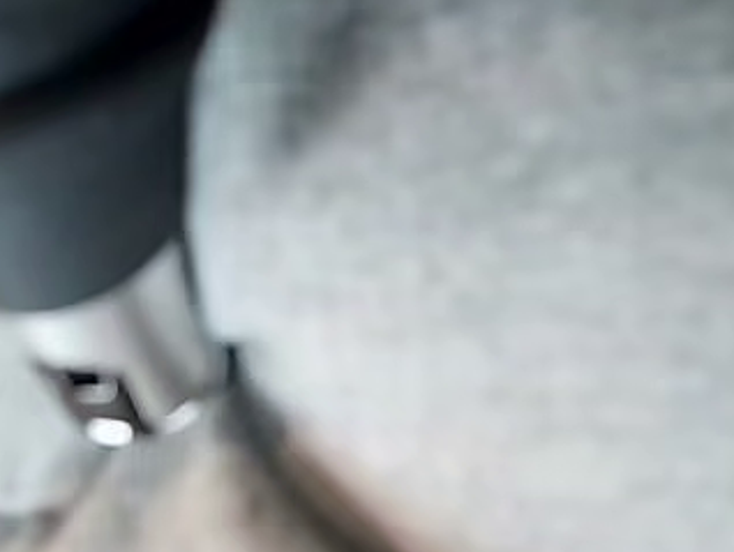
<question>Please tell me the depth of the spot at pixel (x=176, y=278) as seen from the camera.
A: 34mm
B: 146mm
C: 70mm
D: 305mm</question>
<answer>C</answer>
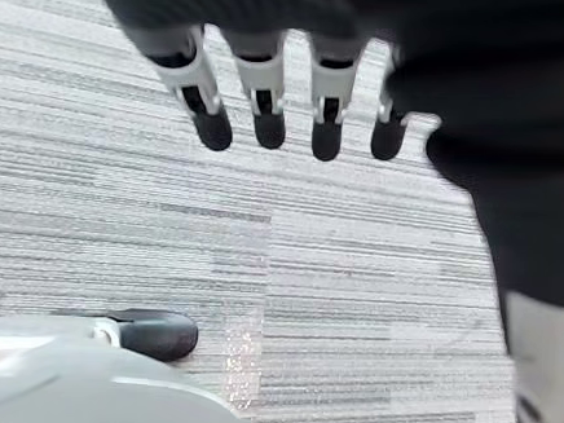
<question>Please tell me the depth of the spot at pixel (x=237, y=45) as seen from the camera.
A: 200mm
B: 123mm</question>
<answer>B</answer>
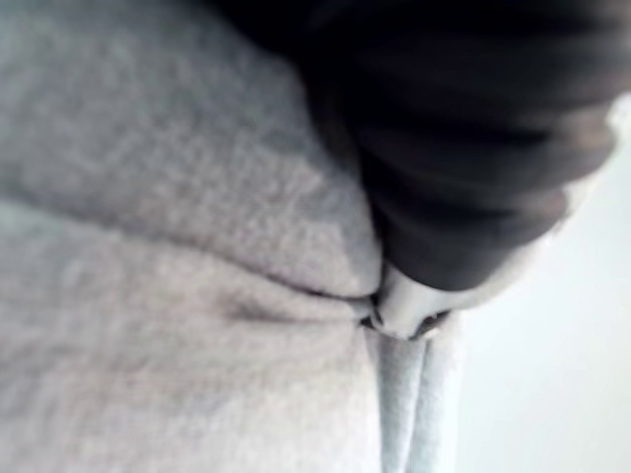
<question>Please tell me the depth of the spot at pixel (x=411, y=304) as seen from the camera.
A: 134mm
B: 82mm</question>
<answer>B</answer>
